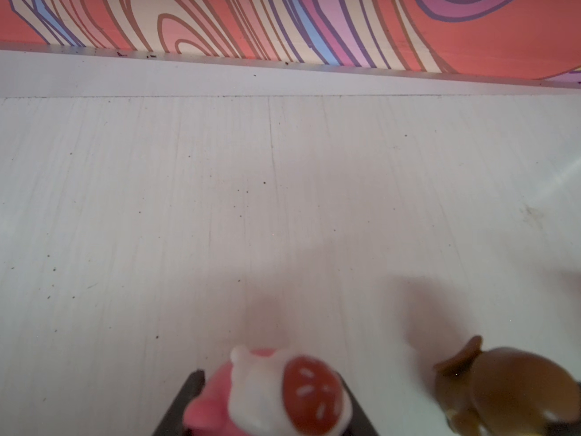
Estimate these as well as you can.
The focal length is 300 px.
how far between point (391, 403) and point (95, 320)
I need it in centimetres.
Around 12.5 centimeters
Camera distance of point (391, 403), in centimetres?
Around 12.1 centimeters
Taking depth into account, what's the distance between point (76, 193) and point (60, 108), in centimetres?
Around 6.3 centimeters
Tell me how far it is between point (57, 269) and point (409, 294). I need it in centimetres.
Around 16.2 centimeters
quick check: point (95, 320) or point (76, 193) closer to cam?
Point (95, 320)
